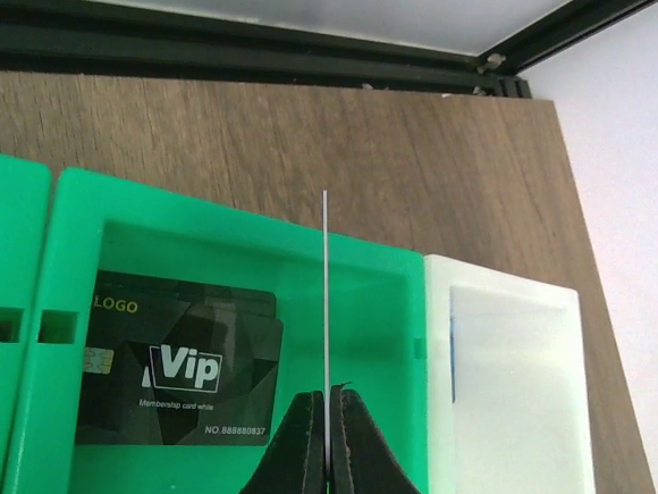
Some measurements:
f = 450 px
Seen from the camera, the surface at (59,193) lies at a depth of 10 cm.
In this image, the depth of the surface at (38,66) is roughly 19 cm.
Looking through the camera, the surface at (157,242) is about 12 cm away.
Measured in 3D, the distance from the surface at (218,461) to the surface at (157,242) is 11 cm.
Relative to the surface at (218,461), the surface at (330,190) is further back by 7 cm.
A straight line from the surface at (38,66) to the surface at (330,190) would be 15 cm long.
